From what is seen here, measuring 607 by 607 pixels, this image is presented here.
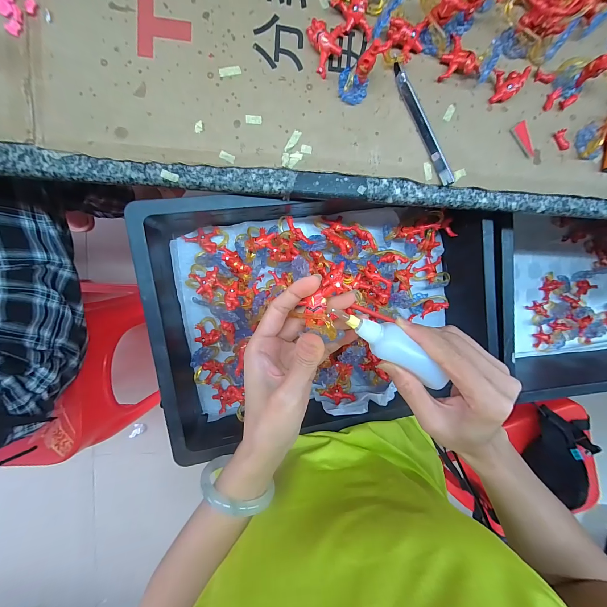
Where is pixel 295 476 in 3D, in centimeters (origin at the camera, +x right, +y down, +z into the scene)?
(-0.8, 17.7, 28.6)

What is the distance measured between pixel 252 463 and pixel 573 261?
0.78 metres

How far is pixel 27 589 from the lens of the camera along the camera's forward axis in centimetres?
116.2

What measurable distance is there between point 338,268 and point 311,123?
0.563ft

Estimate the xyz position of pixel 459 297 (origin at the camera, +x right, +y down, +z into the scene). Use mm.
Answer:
(242, -9, 432)

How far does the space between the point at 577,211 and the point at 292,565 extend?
47.6cm

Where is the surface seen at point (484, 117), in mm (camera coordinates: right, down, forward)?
(202, -207, 311)

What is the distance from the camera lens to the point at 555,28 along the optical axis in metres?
0.29

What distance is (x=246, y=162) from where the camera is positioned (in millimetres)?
290

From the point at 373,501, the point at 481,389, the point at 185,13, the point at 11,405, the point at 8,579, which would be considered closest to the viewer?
the point at 481,389

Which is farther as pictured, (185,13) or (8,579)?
(8,579)

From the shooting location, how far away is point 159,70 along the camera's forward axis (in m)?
0.27

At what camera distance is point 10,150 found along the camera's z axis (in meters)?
0.27

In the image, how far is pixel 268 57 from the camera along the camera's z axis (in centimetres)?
28.3

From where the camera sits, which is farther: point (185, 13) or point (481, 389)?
point (185, 13)

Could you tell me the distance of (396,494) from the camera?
0.834 feet

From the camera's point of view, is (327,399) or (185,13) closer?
(185,13)

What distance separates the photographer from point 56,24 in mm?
263

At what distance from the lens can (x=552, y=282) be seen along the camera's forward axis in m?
0.60

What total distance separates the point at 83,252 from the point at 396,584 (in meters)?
1.19

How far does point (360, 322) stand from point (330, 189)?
16.9 cm

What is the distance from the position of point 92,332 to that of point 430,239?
2.276 feet

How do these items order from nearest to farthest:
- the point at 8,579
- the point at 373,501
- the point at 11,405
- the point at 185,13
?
the point at 373,501
the point at 185,13
the point at 11,405
the point at 8,579
